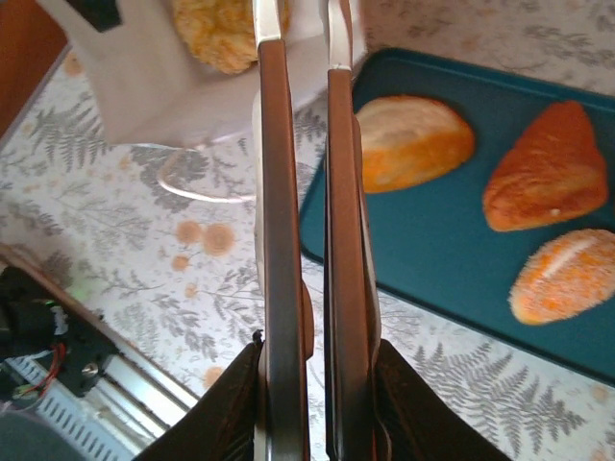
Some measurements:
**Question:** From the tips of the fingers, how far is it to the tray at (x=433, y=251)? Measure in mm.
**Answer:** about 318 millimeters

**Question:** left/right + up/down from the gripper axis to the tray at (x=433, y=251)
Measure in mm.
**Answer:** right 126 millimeters and down 119 millimeters

